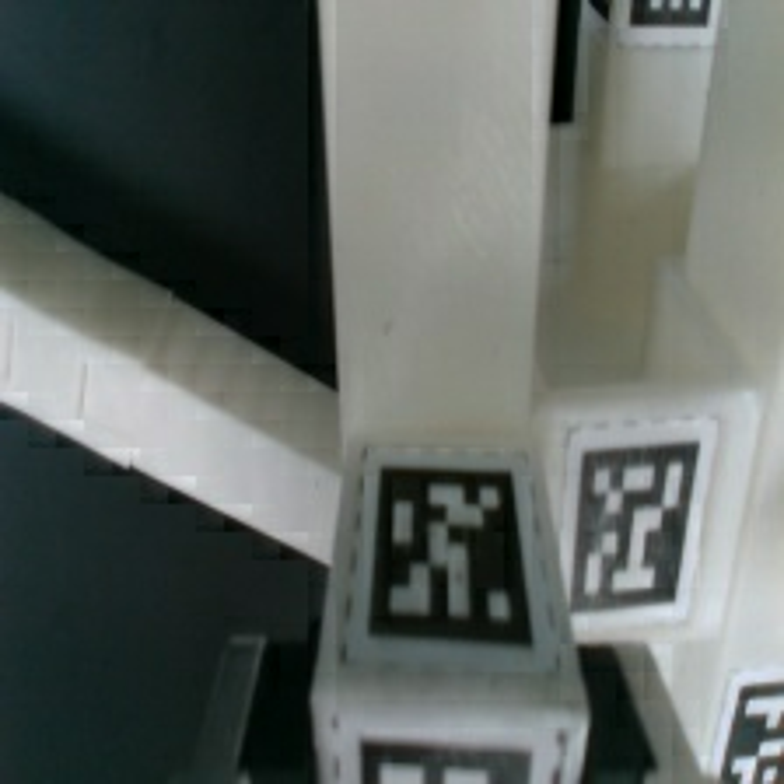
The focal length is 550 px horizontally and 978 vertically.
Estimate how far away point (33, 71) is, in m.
0.165
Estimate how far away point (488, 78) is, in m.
0.075
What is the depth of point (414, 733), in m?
0.060
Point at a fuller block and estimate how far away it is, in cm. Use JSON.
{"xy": [446, 652], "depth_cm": 6.3}
